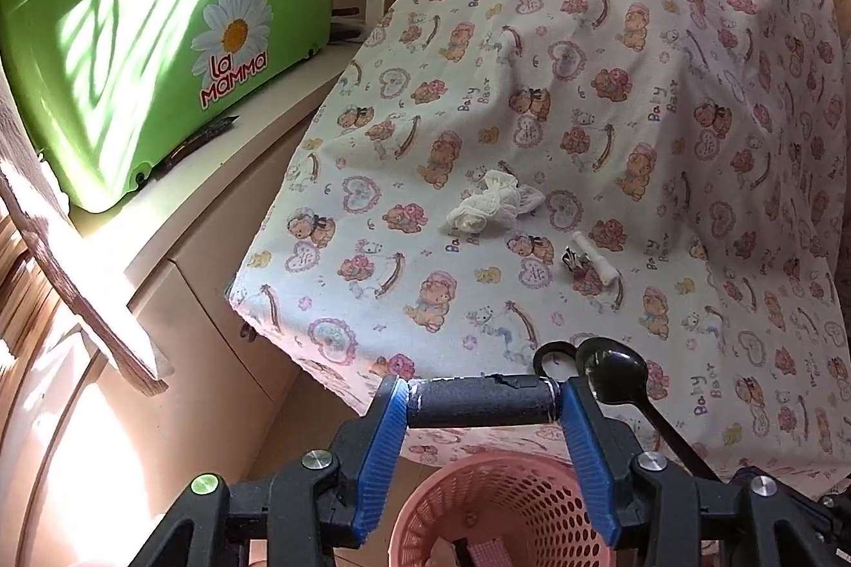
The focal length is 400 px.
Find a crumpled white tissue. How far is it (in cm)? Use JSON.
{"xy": [493, 203], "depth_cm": 29.5}
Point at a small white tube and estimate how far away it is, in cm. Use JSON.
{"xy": [592, 256], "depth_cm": 29.7}
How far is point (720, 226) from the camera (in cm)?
32.6
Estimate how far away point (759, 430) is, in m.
0.227
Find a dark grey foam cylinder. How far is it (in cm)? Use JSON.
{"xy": [479, 403], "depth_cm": 12.5}
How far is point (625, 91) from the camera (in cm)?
28.9
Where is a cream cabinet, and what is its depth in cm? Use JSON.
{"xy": [183, 214], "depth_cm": 25.6}
